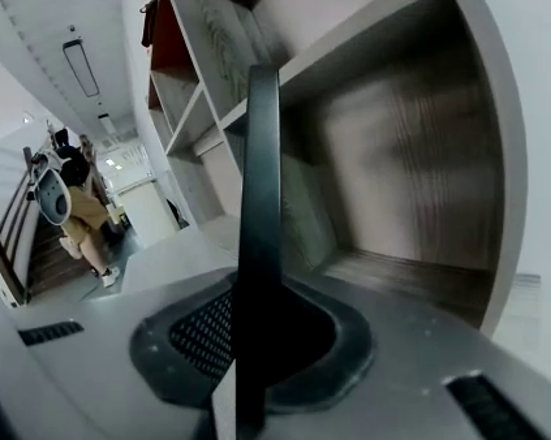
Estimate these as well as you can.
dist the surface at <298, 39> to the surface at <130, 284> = 70.8 cm.
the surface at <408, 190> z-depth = 22.5 cm.
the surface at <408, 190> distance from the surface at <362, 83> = 14.2 cm.
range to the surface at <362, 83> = 18.9 cm.
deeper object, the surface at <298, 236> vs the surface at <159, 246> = The surface at <159, 246>.
